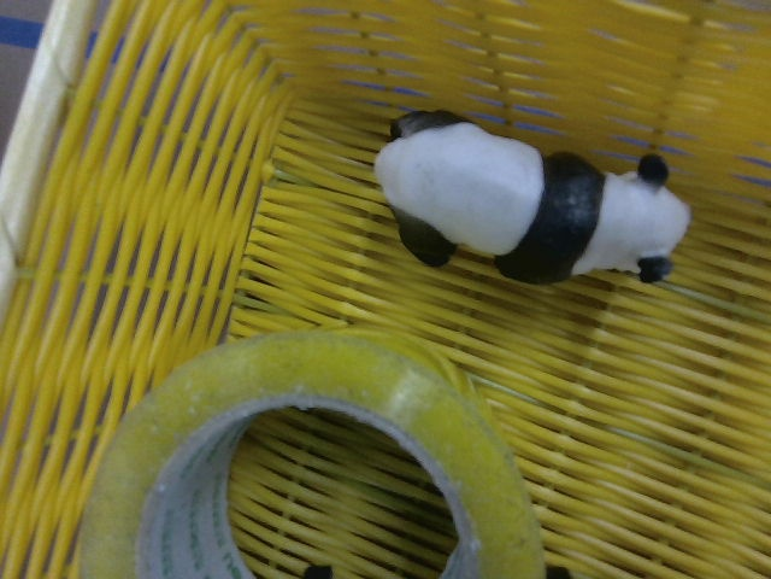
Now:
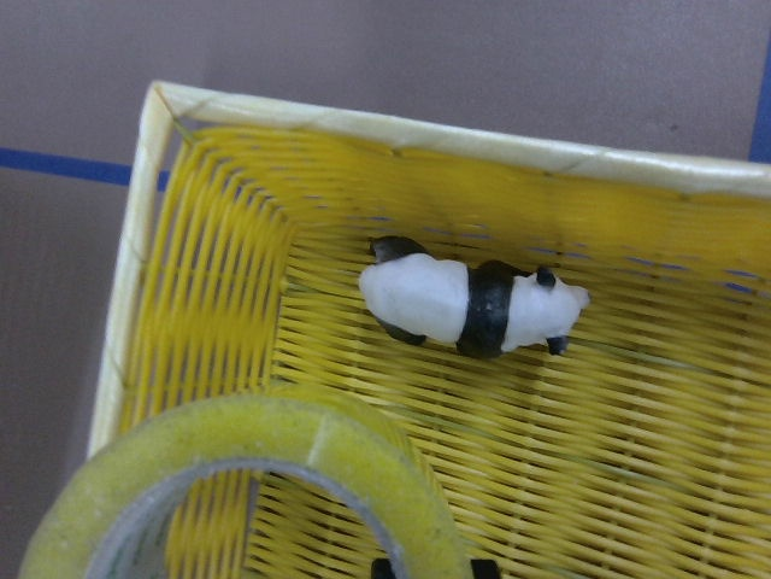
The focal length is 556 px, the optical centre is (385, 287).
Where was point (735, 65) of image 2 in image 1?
out of view
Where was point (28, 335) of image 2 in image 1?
out of view
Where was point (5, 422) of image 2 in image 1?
out of view
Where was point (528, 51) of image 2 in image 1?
out of view
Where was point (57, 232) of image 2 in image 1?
out of view
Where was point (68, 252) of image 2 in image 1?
out of view
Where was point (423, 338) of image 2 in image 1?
moved
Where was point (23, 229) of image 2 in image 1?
out of view
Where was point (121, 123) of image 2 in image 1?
out of view
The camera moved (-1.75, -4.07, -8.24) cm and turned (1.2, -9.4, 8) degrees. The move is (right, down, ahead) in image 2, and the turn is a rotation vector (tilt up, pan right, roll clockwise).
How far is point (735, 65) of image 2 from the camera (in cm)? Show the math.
Match in image 1: out of view, so can't triangulate
Depth by eye ~ 23.7 cm
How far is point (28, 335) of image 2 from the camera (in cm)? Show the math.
Match in image 1: out of view, so can't triangulate
Depth by eye ~ 33.4 cm
